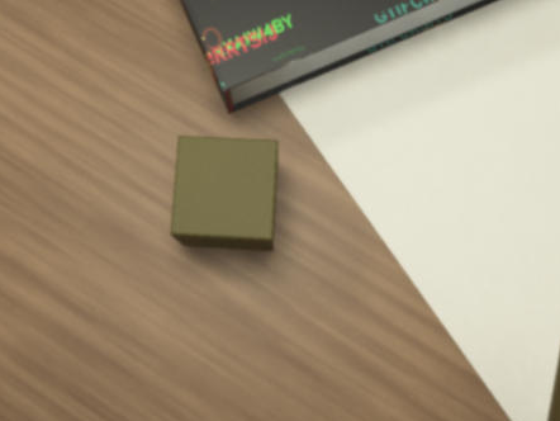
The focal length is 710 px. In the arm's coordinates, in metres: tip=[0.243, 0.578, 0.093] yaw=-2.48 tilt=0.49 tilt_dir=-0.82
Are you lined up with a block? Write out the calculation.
Block: pixel (224, 193)
Spot straight below the gripper: (255, 354)
Gap right in the image ≈ -0.007 m
Gap up in the image ≈ 0.043 m
Image right, in the arm's axes = (cos(yaw), sin(yaw)) = (cos(-2.48), sin(-2.48)) = (-0.789, -0.614)
Image up, in the arm's axes = (-sin(yaw), cos(yaw)) = (0.614, -0.789)
Move = gap right · image right + gap up · image up = -0.007 · (-0.789, -0.614) + 0.043 · (0.614, -0.789) = (0.032, -0.030) m
New position = tip + move = (0.243, 0.578) + (0.032, -0.030) = (0.275, 0.548) m
Distance to move = √(0.032² + (-0.030)²) = 0.044 m
Lined up (within 0.02 m)? 0.044 ≥ 0.02, so no
